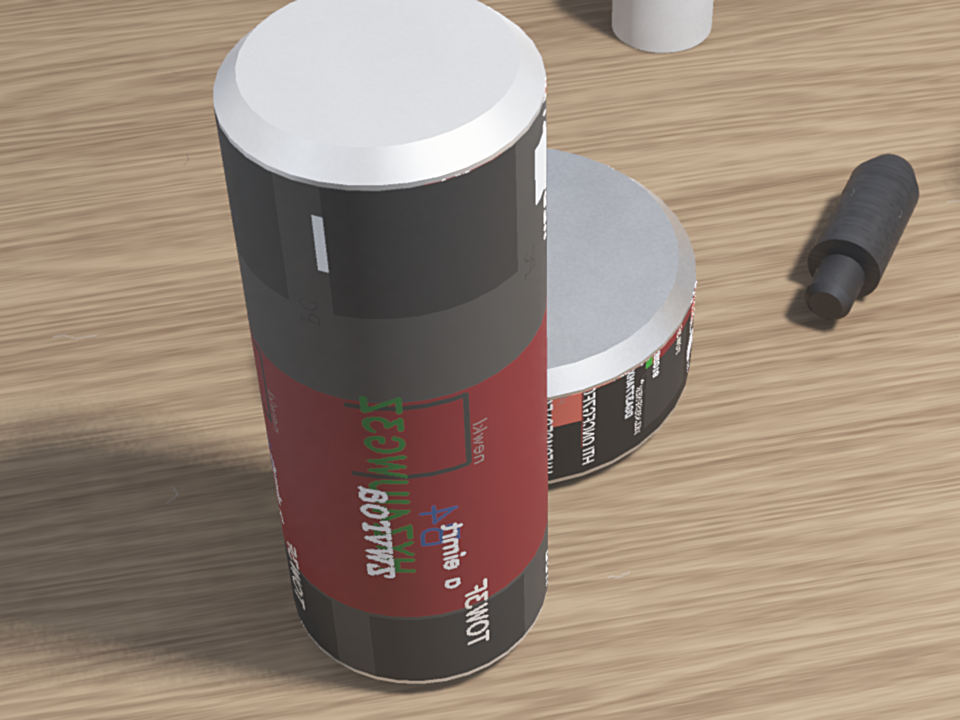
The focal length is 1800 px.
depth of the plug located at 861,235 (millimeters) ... 428
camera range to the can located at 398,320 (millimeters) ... 288
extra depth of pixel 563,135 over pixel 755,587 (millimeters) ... 112
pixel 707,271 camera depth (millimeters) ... 447
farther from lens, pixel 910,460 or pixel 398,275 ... pixel 910,460
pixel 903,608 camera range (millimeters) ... 371
